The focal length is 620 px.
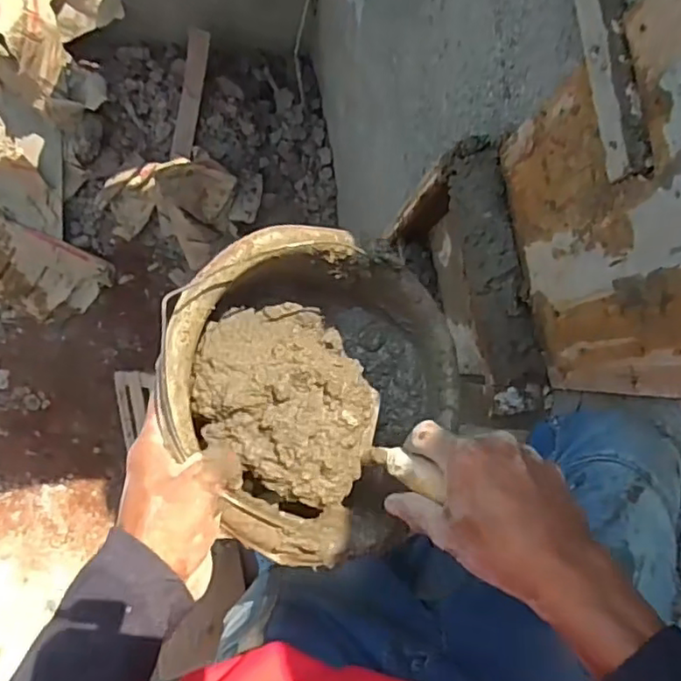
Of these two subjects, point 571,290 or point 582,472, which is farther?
point 571,290

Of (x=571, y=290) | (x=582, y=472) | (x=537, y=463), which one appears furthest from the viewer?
(x=571, y=290)

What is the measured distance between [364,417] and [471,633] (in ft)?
0.823

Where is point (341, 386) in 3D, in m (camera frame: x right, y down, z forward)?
(0.001, 0.033, 0.437)

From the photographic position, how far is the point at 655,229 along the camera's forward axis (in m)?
0.502

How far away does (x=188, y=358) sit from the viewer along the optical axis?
15.33 inches

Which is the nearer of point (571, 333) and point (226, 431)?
point (226, 431)

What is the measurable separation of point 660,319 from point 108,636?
1.544ft

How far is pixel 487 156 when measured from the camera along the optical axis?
2.641 ft

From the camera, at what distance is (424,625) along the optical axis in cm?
57.2

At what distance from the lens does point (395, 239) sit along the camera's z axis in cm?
125.1

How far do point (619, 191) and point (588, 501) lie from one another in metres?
0.270

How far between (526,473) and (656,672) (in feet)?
0.375

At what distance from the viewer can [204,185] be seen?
2735 mm

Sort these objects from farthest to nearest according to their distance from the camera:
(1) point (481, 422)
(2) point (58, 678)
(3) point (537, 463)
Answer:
1. (1) point (481, 422)
2. (3) point (537, 463)
3. (2) point (58, 678)

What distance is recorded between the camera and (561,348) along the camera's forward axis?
71.6 cm

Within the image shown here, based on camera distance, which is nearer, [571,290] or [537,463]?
[537,463]

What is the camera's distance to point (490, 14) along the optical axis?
797 mm

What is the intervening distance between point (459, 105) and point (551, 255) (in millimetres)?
402

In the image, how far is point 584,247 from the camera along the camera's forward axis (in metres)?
0.623

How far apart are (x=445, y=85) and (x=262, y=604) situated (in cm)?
85.8

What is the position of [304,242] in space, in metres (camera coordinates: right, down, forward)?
(-0.026, -0.071, 0.443)

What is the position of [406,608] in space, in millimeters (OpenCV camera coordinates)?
(64, 261, 599)
